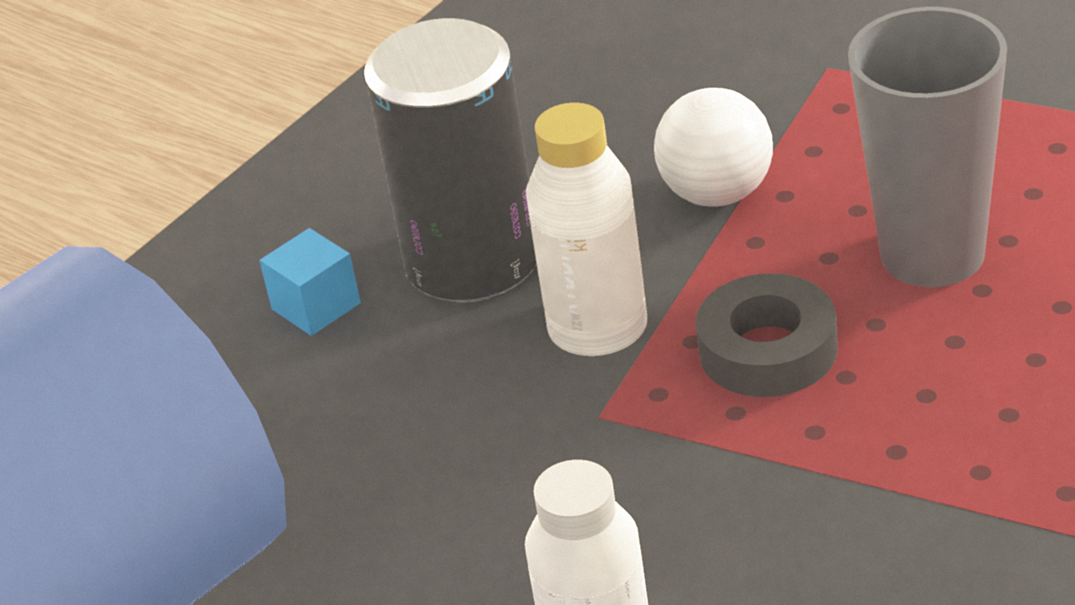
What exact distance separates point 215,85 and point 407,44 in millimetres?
1607

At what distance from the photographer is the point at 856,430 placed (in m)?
1.081

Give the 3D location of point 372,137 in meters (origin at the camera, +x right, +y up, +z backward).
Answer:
(-0.085, 0.085, -1.290)

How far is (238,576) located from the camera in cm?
106.0

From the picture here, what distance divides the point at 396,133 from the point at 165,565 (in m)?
0.561

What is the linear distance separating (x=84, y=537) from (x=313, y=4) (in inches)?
90.02

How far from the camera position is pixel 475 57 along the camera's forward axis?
1.118 m

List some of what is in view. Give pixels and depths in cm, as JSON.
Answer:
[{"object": "ball", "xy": [713, 147], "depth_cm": 117.2}, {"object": "can", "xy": [453, 158], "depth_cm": 112.0}]

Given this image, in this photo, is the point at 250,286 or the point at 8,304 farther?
the point at 250,286

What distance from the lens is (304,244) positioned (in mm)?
1178

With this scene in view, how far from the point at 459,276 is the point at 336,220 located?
103mm

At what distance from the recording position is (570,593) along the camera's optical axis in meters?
0.951

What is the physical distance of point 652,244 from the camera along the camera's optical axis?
1196 millimetres

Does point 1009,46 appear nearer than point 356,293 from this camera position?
No

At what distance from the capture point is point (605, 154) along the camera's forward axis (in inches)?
42.89

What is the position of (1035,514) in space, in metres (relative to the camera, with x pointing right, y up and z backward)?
(0.206, -0.088, -1.030)

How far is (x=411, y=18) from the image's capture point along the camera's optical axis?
2760 mm

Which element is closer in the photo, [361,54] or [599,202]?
[599,202]
